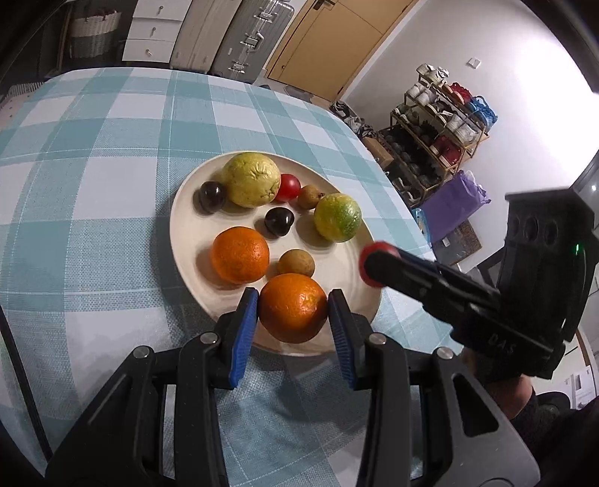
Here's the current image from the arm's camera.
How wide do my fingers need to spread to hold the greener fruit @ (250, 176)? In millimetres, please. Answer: approximately 46 mm
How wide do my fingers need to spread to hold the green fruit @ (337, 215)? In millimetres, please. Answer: approximately 46 mm
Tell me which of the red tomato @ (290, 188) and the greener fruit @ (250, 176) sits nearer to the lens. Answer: the greener fruit
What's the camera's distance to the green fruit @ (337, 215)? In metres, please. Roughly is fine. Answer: approximately 0.21 m
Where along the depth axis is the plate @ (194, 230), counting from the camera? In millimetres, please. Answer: approximately 167 mm
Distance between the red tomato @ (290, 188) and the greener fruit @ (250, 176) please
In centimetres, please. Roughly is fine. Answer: approximately 6 cm
